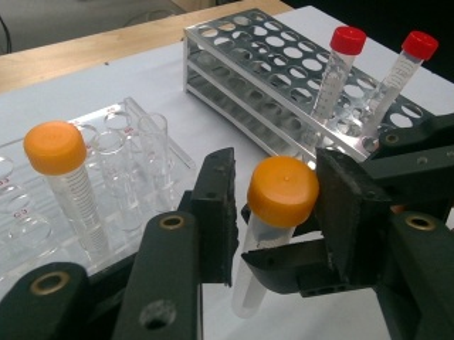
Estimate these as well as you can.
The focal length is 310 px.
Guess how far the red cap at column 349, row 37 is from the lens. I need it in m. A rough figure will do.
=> 0.19 metres.
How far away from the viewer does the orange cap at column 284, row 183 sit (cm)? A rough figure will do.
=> 9 centimetres.
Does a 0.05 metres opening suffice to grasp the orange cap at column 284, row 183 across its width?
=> Yes.
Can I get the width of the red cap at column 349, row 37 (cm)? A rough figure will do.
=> 2 centimetres.
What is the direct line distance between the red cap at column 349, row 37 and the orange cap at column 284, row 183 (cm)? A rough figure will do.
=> 15 centimetres.
